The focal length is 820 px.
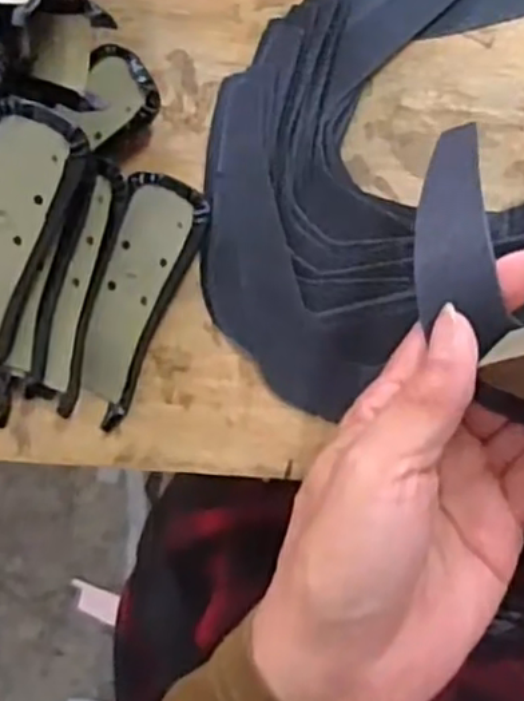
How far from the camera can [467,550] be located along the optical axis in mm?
271

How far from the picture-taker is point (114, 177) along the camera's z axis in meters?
0.367

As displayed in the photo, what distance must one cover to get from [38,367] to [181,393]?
0.067m

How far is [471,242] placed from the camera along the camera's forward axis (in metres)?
0.266

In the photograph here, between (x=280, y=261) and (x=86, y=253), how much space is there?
8.8cm

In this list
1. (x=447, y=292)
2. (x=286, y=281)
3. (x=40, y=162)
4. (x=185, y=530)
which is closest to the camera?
(x=447, y=292)

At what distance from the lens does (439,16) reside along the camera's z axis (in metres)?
0.367

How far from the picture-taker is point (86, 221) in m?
0.373

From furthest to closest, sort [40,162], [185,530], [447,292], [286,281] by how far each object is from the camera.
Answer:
[185,530] → [286,281] → [40,162] → [447,292]

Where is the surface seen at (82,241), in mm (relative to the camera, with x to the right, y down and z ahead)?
(-81, -51, 375)

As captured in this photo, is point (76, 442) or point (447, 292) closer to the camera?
point (447, 292)

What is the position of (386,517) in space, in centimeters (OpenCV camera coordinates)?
(3.7, 4.7, 24.4)

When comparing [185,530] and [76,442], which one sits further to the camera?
[185,530]

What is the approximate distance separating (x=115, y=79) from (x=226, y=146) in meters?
0.064

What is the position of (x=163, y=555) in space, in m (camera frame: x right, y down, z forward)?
(-0.059, 0.122, 0.521)

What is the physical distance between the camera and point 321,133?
0.373 m

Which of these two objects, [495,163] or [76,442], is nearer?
[495,163]

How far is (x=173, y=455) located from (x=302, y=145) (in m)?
0.158

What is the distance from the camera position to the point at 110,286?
0.392 metres

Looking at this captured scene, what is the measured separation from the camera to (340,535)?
24.5cm

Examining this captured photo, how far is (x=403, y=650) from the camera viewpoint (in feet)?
0.824

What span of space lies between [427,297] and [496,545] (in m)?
0.084

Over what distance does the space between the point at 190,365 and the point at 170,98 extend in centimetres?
13.1
